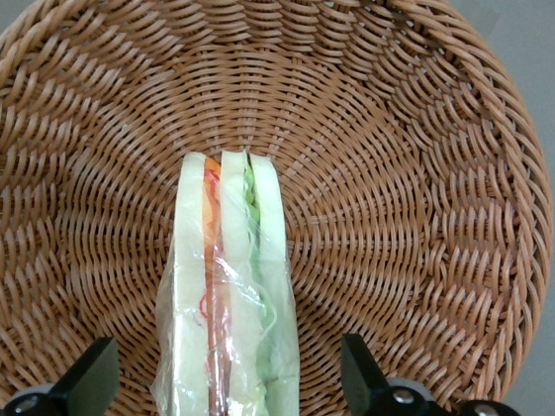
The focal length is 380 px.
Say how the jaws should travel, in their own frame, to arrive at the sandwich at (229, 293).

Right by 0.1 inches / up by 0.6 inches / back by 0.2 inches.

